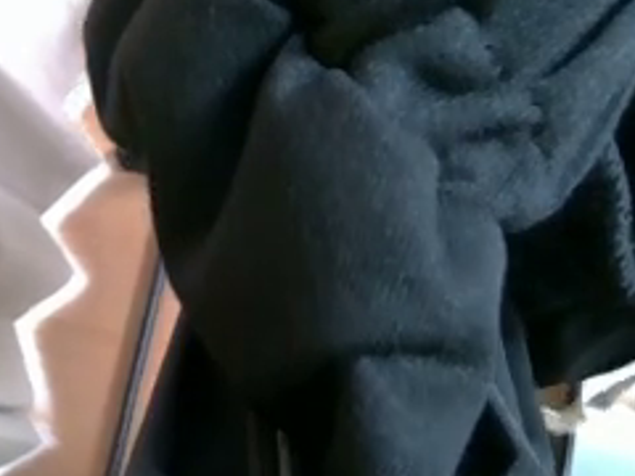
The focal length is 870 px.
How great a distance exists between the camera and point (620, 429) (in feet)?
3.186

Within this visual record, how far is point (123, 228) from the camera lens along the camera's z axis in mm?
1370

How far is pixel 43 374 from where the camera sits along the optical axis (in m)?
1.324

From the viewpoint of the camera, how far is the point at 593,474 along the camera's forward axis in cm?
97.1

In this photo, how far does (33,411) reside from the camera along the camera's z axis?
4.202 ft

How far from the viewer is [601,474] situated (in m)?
0.970
